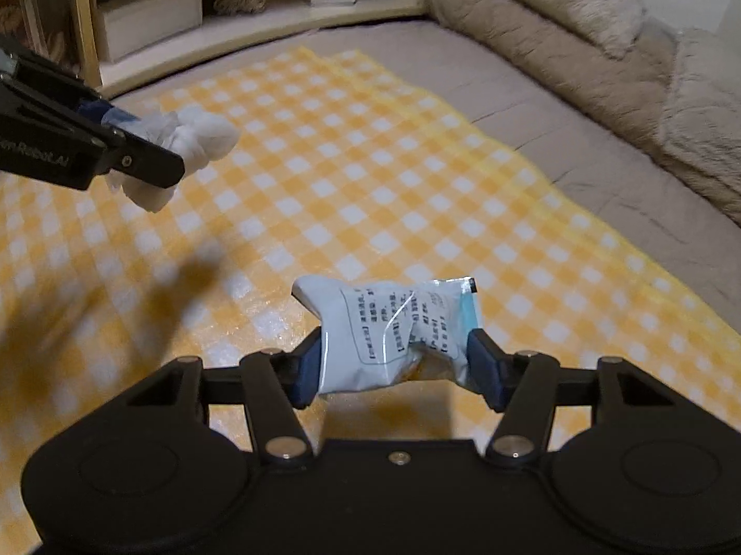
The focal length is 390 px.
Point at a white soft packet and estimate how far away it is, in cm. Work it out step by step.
Position in the image: (387, 333)
Endpoints: (385, 281), (391, 385)
Span in the image = sqrt((391 - 385)^2 + (385 - 281)^2) = 104 px
True span ≈ 3.6 cm
Depth = focal length * true span / span in the image = 390 * 3.6 / 104 = 13.5 cm
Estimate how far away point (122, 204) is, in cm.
27.8
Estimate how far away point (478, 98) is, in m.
0.537
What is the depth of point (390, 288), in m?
0.137
